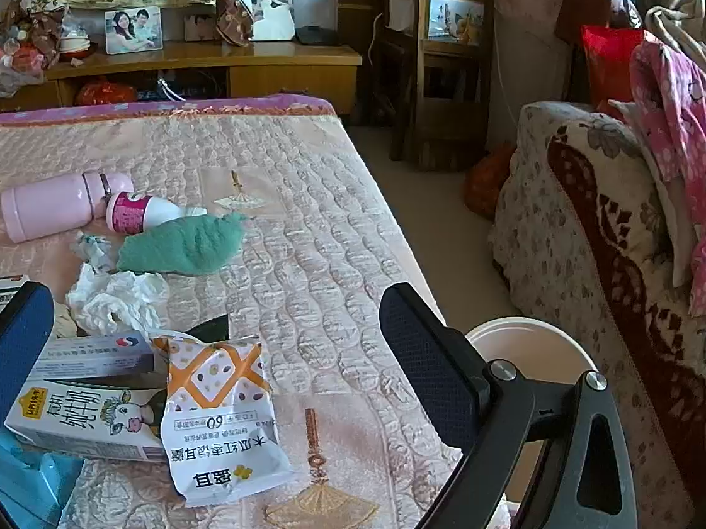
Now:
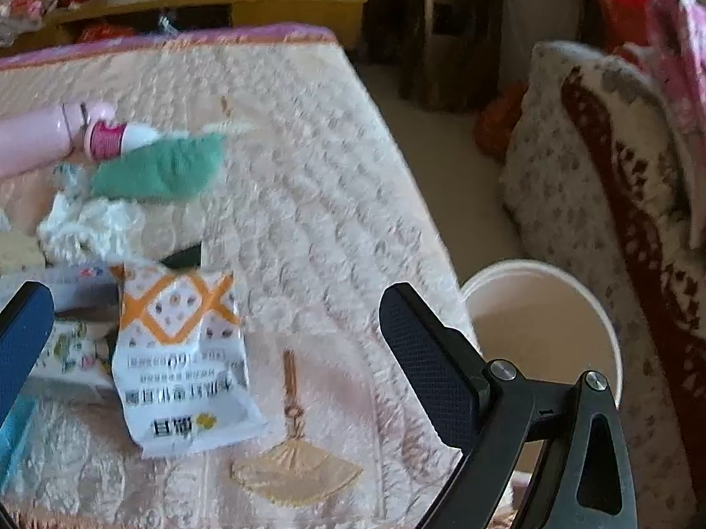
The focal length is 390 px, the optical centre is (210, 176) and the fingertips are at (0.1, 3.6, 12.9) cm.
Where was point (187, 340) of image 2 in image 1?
[224, 404]
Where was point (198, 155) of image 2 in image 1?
[222, 234]
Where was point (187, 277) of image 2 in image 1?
[223, 349]
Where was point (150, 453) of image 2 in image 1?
[193, 503]
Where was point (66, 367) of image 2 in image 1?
[114, 430]
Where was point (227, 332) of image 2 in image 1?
[257, 395]
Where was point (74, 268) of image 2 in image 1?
[109, 338]
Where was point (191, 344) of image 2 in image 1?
[227, 407]
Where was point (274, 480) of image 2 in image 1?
[303, 520]
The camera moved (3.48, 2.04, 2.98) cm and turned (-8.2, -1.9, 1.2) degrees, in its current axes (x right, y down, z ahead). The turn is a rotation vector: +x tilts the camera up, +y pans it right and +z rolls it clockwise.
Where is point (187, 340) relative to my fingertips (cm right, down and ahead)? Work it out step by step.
In image 1: (224, 404)
Lens distortion: too large to triangulate
Depth ≈ 22.5 cm
Right of the camera ≈ -1.4 cm
Down from the camera ≈ 10.1 cm
From the fingertips = (right, down, depth) - fingertips = (-1.4, 10.1, 22.5) - (0.1, 3.6, 12.9) = (-1.5, 6.5, 9.6) cm
Between the fingers? no
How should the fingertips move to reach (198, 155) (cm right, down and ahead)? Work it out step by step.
In image 1: (222, 234)
Lens distortion: small
Corrected for the turn = (222, 234) rotated by (8.2, 1.9, -1.2) degrees = (235, 177)
Disparity in x = 235 - 198 = 37 px
Pixels from centre = 235 - 210 = 25 px
Depth = (focal length × move right - pixels from centre × move ahead) / disparity = (390 × 3.48 - 25 × 2.98) / 37 = (1357.2 - 74.5) / 37 = 1282.7 / 37 = 34.7 cm
Right of the camera = (x - centre x) × depth / focal length = (198 - 210) × 34.7 / 390 = -1.1 cm
Down from the camera = (y - centre y) × depth / focal length = (155 - 176) × 34.7 / 390 = -1.9 cm
From the fingertips = (right, down, depth) - fingertips = (-1.1, -1.9, 34.7) - (0.1, 3.6, 12.9) = (-1.2, -5.5, 21.8) cm
Between the fingers? no
